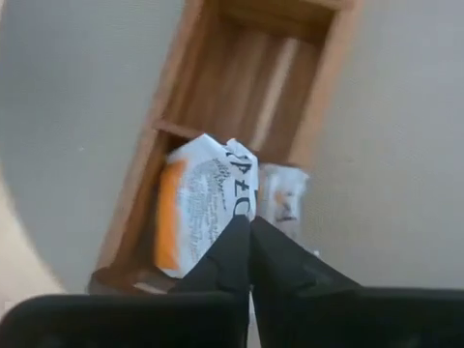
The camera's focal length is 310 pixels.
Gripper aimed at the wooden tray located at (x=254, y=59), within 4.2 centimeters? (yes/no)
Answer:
no
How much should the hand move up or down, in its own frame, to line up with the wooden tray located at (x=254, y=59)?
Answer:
up: 5.5 centimeters
